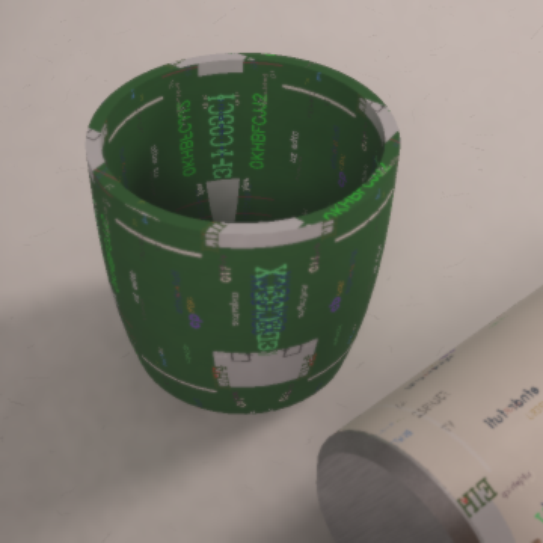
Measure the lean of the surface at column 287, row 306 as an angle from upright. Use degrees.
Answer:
2
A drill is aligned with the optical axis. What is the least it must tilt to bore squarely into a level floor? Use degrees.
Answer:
47
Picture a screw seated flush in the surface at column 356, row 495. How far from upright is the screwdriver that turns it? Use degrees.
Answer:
90
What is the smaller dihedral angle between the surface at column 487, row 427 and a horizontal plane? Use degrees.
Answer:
6
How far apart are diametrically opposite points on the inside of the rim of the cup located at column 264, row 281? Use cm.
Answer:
8.9
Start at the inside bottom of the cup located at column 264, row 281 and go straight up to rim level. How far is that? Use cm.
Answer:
8.7
